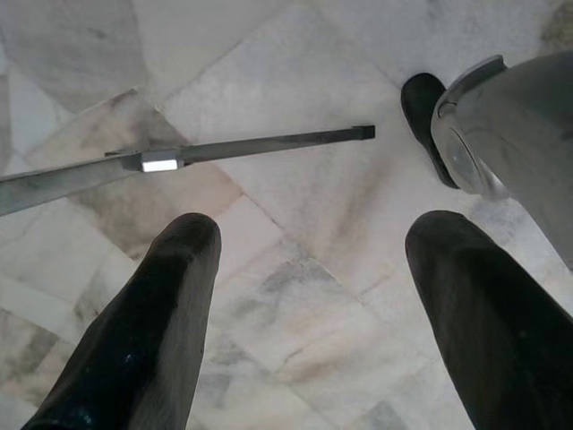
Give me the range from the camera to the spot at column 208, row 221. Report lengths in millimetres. 100
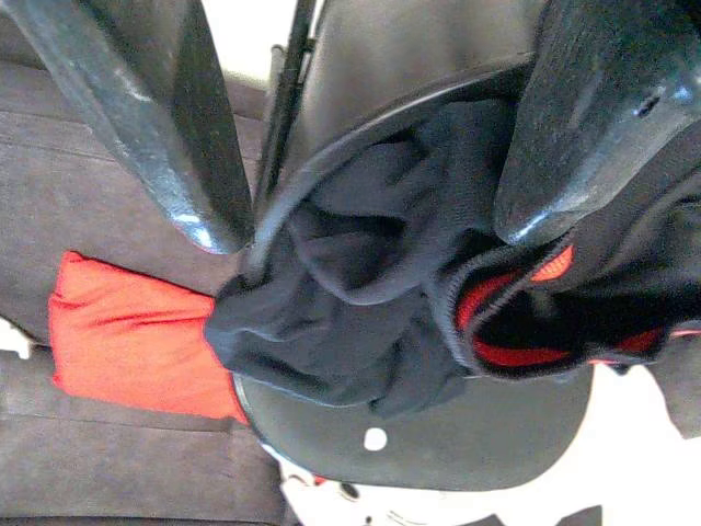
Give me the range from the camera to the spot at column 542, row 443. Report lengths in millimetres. 467
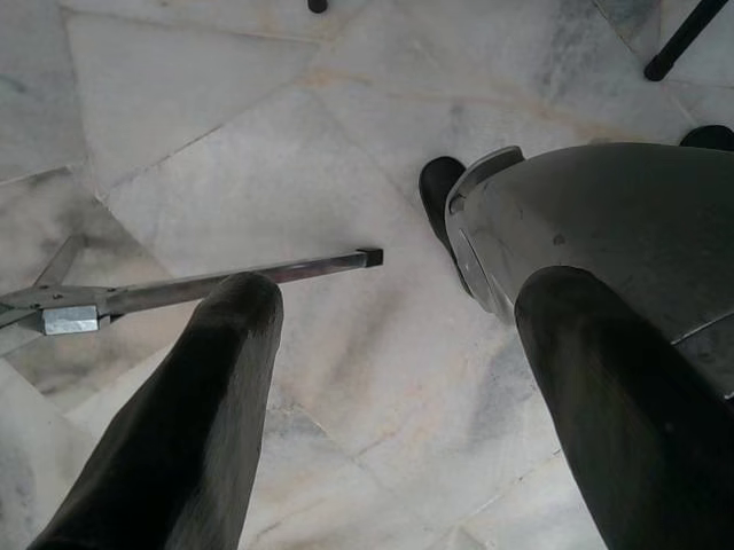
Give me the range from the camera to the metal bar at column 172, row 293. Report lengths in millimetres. 401
